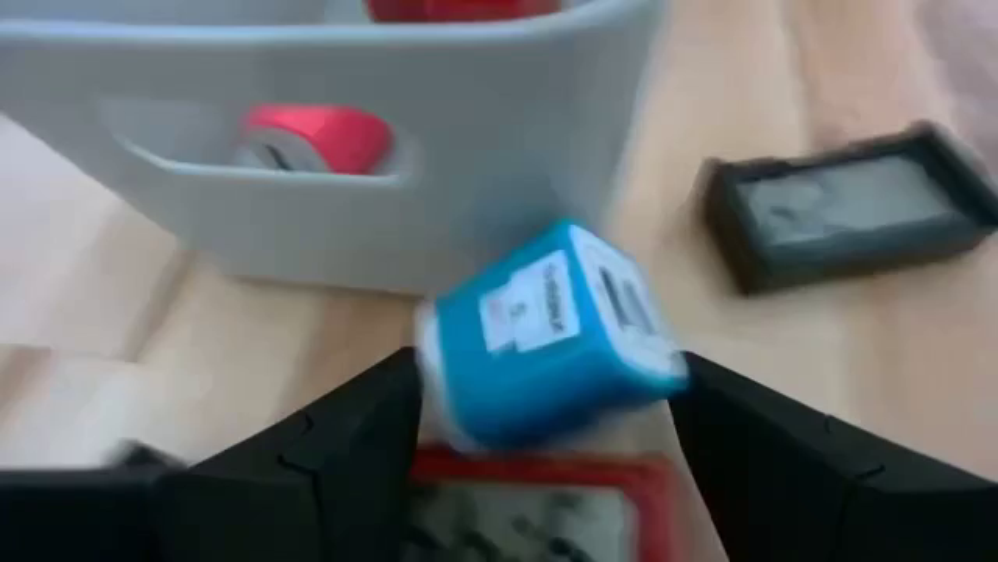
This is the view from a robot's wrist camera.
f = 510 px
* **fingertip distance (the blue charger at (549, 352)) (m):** 0.025
